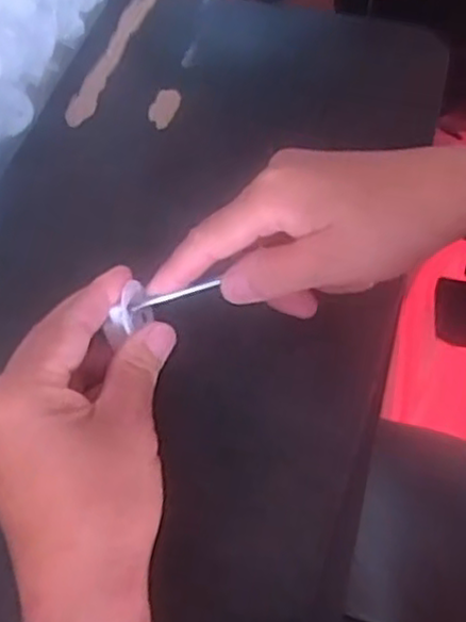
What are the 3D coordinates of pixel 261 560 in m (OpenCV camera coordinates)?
(0.013, 0.105, 0.328)

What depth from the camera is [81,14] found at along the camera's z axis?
1.594 feet

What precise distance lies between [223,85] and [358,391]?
23.5 centimetres

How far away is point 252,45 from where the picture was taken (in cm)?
49.6

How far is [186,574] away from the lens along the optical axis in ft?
1.081

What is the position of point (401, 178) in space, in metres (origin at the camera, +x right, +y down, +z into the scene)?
(0.072, -0.056, 0.308)

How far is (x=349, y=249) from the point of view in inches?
12.14

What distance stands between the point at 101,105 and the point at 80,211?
0.099 m

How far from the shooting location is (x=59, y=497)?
27.6 centimetres

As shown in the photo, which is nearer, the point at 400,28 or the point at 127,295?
the point at 127,295

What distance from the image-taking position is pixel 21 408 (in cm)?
29.0

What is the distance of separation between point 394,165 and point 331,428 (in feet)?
0.405

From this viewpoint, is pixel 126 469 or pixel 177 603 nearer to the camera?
pixel 126 469

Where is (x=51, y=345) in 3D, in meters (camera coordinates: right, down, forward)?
(-0.071, 0.013, 0.310)

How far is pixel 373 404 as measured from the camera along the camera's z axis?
349mm

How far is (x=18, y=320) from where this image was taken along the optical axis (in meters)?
0.386

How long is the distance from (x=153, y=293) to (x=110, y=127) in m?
0.159

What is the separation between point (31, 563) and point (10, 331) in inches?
5.40

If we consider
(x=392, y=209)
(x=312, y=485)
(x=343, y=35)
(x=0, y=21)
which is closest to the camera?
(x=392, y=209)

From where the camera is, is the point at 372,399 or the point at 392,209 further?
the point at 372,399

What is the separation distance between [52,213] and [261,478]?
17.9cm

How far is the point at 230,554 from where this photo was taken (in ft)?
1.082

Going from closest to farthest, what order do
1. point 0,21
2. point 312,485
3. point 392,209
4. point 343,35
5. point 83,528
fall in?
point 83,528
point 392,209
point 312,485
point 0,21
point 343,35
